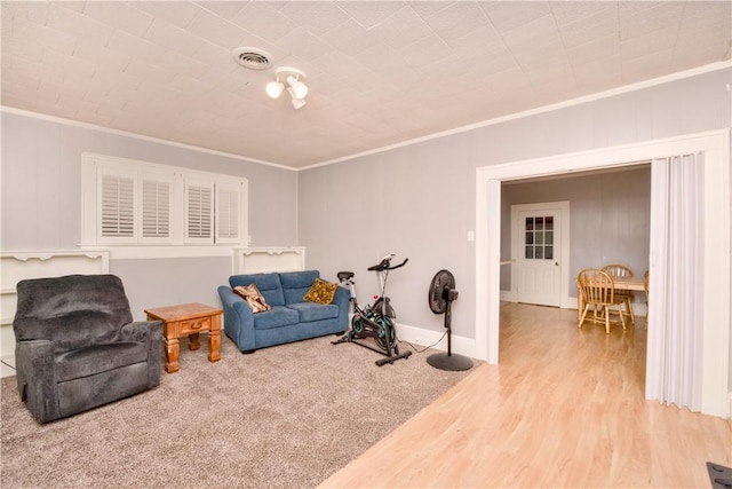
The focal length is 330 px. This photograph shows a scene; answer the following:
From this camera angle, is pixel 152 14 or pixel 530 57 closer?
pixel 152 14

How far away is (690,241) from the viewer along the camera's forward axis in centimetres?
246

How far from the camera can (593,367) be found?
3.39 metres

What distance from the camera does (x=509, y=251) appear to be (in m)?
7.30

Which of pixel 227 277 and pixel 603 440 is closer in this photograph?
pixel 603 440

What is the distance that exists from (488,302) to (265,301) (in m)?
2.78

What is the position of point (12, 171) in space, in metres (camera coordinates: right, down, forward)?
(-3.44, -0.71, 3.23)

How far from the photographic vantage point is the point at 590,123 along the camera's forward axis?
2.87m

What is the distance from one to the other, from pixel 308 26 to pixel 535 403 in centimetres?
311

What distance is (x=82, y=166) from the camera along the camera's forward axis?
3600 millimetres

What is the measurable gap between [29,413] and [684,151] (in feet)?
17.0

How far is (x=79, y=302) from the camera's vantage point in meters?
2.87

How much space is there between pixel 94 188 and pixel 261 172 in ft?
6.88

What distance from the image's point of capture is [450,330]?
353 centimetres

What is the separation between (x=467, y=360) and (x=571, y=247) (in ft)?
13.9

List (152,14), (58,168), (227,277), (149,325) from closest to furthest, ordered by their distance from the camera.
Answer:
(152,14), (149,325), (58,168), (227,277)

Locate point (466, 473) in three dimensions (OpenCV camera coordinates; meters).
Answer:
(0.55, 1.26, 1.83)

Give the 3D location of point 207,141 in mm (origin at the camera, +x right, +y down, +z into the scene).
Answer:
(-1991, -1294, 4184)

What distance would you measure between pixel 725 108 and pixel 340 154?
3779mm

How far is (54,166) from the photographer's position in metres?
3.45

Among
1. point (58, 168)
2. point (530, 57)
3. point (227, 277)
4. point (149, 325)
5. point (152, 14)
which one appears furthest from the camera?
point (227, 277)

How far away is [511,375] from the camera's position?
319cm

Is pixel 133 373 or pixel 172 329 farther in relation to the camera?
pixel 172 329
